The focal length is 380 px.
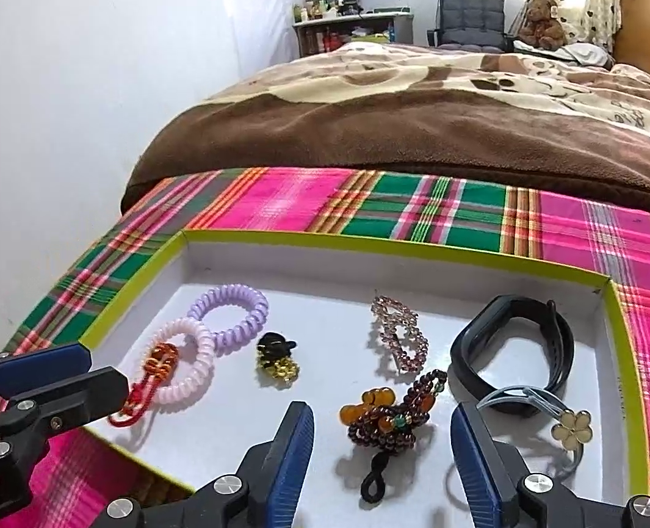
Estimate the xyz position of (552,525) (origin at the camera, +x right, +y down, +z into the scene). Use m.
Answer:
(0.043, 0.050, 0.049)

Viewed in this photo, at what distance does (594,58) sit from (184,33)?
2.337m

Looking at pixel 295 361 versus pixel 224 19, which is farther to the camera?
pixel 224 19

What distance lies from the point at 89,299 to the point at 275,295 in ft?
0.598

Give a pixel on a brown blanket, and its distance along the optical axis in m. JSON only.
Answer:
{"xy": [474, 129], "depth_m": 0.594}

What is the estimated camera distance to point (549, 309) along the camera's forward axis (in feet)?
0.533

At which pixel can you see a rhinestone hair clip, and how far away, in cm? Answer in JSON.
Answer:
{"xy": [401, 336], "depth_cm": 18.8}

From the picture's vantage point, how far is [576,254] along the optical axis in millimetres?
218

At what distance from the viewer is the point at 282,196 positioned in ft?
1.125

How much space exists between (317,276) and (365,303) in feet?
0.119

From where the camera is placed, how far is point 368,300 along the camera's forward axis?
214 mm

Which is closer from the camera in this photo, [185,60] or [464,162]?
[464,162]

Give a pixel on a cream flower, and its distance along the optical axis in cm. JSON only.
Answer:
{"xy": [569, 428], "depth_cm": 10.9}

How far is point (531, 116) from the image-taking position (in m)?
0.637

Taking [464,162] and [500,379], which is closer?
[500,379]

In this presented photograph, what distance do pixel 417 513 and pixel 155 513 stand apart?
0.099 m

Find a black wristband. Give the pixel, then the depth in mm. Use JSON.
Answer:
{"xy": [511, 354], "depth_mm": 166}

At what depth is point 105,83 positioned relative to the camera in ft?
4.033

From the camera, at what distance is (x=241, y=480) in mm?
75

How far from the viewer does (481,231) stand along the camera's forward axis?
25.2 centimetres

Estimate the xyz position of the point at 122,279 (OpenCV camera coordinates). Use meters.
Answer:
(-0.175, 0.007, 0.291)
